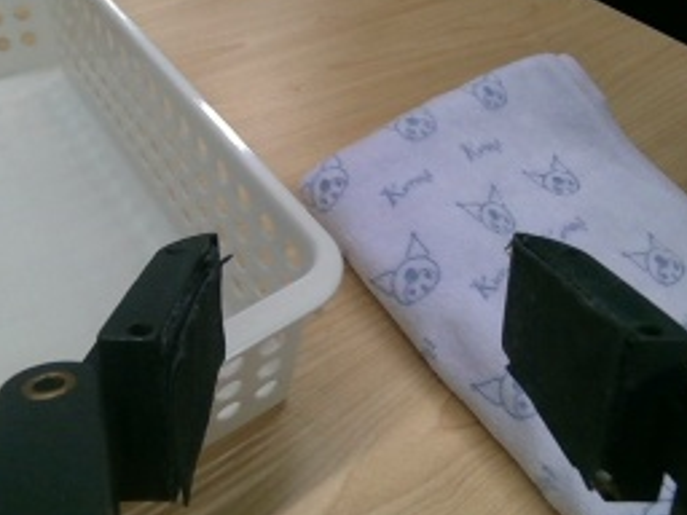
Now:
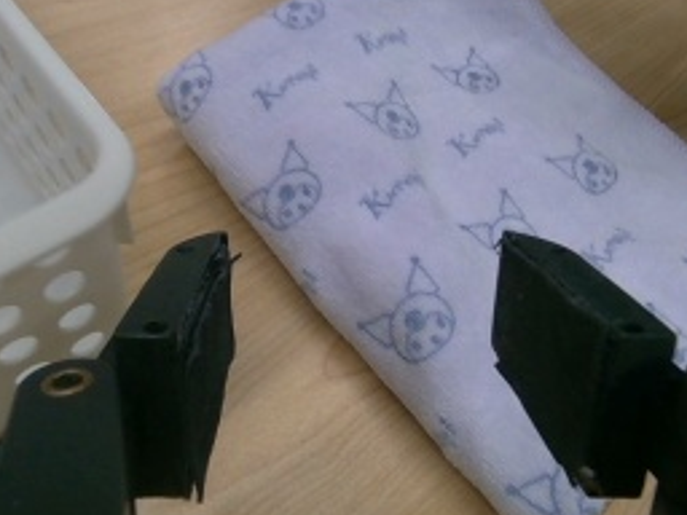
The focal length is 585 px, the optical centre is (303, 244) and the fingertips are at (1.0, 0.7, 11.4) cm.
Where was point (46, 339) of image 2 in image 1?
[245, 404]
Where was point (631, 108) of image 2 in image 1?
out of view
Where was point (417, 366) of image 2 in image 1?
[523, 421]
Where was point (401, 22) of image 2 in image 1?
[496, 134]
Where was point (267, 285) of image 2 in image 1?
[389, 350]
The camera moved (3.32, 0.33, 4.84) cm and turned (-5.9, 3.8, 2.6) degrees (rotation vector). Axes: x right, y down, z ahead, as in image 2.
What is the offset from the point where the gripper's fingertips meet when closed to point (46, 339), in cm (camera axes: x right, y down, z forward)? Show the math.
Match in image 1: (245, 404)
Lens distortion: small
With the camera's turn undone = (245, 404) rotated by (5.9, -3.8, -2.6) degrees = (213, 345)
Parallax in x = 213 - 46 = 167 px
Pixels from centre = 213 - 303 = -90 px
Depth = (focal length × move right - pixels from centre × move ahead) / parallax = (585 × 3.32 - (-90) × 4.84) / 167 = (1942.2 - (-435.6)) / 167 = 2377.8 / 167 = 14.2 cm
Right of the camera = (x - centre x) × depth / focal length = (46 - 303) × 14.2 / 585 = -6.2 cm
Down from the camera = (y - centre y) × depth / focal length = (339 - 244) × 14.2 / 585 = 2.3 cm
Offset = (right, down, depth) - fingertips = (-6.2, 2.3, 14.2) - (1.0, 0.7, 11.4) = (-7.2, 1.6, 2.8) cm
Is that point where the fingertips would close? no
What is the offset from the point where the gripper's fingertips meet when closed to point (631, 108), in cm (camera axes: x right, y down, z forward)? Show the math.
Match in image 1: out of view, so can't triangulate
Estimated depth ≈ 24.3 cm
Right of the camera ≈ 13.8 cm
Down from the camera ≈ -5.7 cm
Offset = (right, down, depth) - fingertips = (13.8, -5.7, 24.3) - (1.0, 0.7, 11.4) = (12.8, -6.4, 12.9) cm
Is that point where the fingertips would close? no
